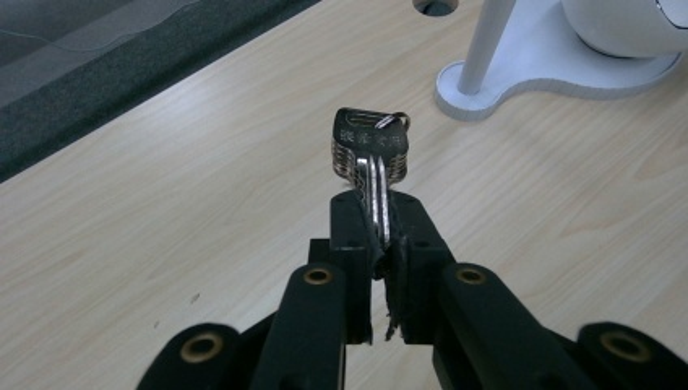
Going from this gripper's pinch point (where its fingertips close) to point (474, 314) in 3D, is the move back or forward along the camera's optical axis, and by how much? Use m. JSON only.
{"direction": "back", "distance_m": 0.053}

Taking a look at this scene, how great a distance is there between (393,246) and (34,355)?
0.31 metres

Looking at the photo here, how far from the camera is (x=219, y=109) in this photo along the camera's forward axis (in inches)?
13.23

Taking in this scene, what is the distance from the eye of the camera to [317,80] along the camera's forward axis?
345 millimetres

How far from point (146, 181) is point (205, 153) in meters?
0.06

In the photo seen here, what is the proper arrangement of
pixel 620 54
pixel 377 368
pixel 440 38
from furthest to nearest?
pixel 440 38
pixel 620 54
pixel 377 368

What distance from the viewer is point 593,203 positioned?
0.922 ft

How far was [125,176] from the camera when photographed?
1.025 feet

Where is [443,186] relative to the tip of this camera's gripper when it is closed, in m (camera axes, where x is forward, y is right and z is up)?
(0.180, 0.073, 0.015)

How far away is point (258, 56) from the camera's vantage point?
361mm

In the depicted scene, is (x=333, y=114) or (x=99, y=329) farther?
(x=333, y=114)

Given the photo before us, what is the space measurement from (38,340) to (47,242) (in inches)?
3.05

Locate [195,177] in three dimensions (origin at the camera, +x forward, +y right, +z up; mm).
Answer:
(308, -130, 15)

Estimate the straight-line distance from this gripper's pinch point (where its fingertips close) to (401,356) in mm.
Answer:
168

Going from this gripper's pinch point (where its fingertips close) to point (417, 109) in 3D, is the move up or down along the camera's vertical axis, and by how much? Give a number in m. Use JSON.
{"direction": "up", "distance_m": 0.087}

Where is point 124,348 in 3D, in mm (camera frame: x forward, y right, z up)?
(253, -160, -111)

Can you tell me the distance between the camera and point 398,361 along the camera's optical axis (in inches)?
9.50

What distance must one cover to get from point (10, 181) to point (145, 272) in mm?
167

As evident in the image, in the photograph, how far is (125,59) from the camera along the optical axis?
110.4cm

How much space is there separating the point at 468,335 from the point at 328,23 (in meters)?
0.38

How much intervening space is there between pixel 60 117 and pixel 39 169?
0.92 m

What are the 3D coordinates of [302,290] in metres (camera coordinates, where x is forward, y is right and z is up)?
(0.067, -0.008, -0.018)

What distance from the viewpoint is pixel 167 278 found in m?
0.27

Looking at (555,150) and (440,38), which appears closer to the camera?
(555,150)

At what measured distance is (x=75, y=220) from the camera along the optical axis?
0.30 metres

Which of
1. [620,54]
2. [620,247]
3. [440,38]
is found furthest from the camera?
[440,38]

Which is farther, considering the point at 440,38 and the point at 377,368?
the point at 440,38
